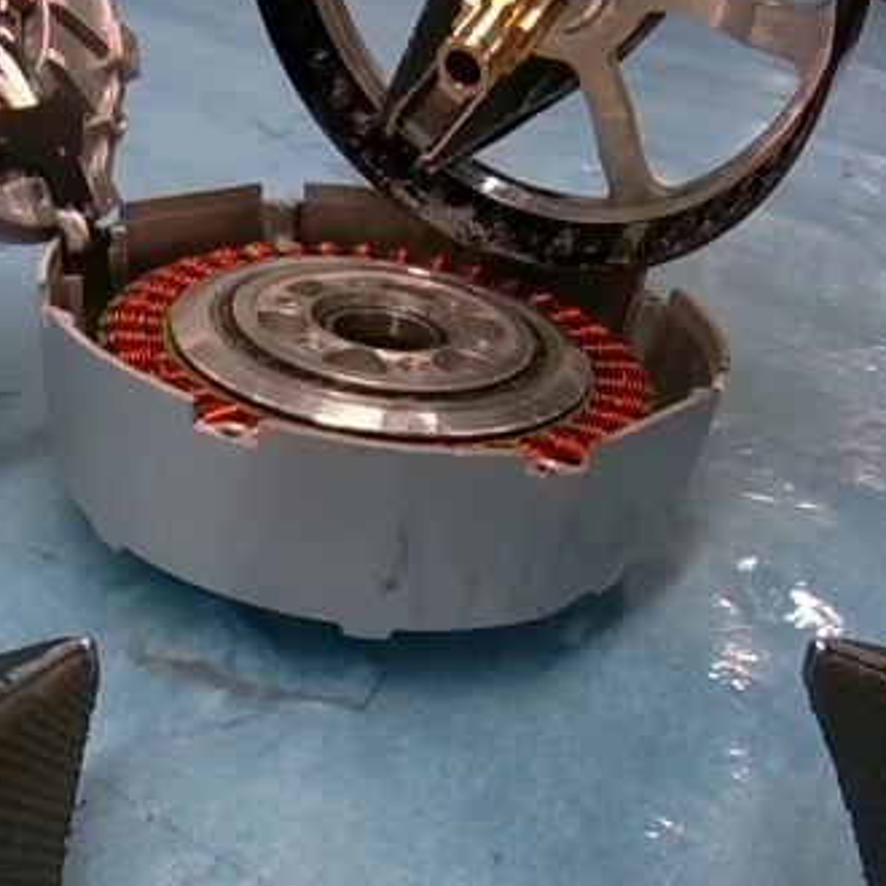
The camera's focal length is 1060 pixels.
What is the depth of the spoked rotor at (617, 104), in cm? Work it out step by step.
Physical span: about 7.7 cm
Opposite edges: (304, 104), (822, 104)
Span in the image = 822 - 304 = 518 px
Depth = focal length * physical span / span in the image = 1060 * 7.7 / 518 = 15.8 cm
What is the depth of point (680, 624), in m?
0.149
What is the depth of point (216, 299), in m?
0.148
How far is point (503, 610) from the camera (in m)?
0.125
